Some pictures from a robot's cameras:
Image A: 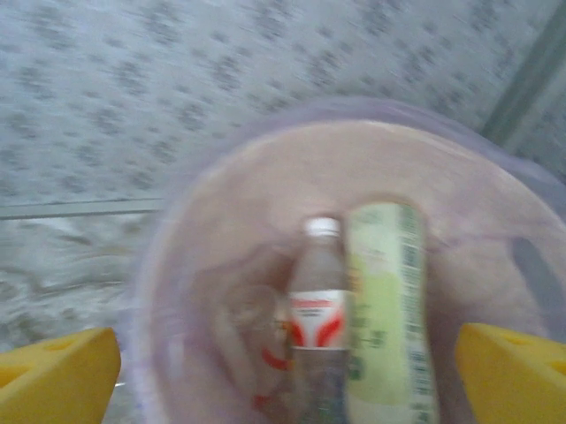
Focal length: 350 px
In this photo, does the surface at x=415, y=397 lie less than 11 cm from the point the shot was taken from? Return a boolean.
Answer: False
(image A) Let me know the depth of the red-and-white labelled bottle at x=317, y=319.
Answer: 29.2 cm.
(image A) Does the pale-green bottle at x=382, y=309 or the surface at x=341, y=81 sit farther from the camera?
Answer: The surface at x=341, y=81.
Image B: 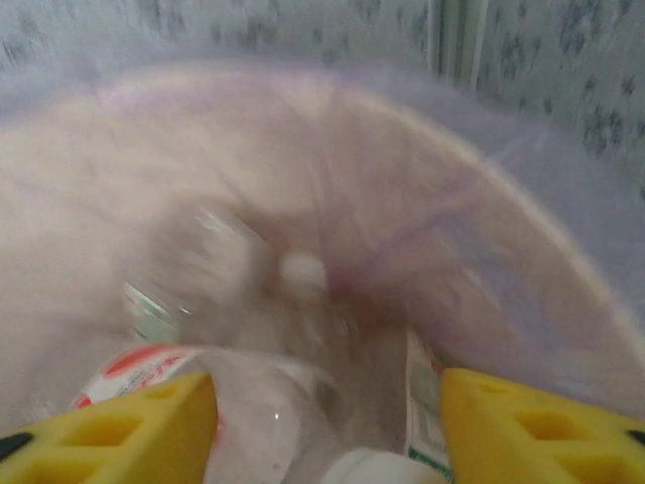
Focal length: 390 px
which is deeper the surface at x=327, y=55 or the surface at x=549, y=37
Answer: The surface at x=327, y=55.
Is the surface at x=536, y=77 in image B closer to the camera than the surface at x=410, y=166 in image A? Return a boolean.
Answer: False
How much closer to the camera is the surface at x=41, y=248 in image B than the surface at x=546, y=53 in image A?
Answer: 20.5 cm.
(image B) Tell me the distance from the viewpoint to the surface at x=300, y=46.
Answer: 38.1 cm.
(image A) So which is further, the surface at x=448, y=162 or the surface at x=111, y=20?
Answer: The surface at x=111, y=20.
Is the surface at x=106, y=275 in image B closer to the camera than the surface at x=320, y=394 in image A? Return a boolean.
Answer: True
